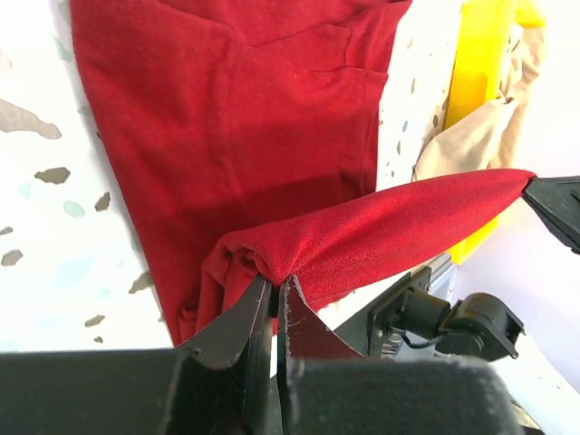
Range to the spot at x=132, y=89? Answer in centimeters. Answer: Around 16.7cm.
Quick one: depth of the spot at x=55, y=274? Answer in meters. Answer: Around 0.167m.
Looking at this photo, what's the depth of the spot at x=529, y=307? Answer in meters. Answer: Around 0.693m.
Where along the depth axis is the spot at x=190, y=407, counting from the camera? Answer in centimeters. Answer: Around 3.8cm.
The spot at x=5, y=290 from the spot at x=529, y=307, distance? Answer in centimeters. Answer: Around 81.3cm.
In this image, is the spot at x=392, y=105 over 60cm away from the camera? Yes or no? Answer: No.
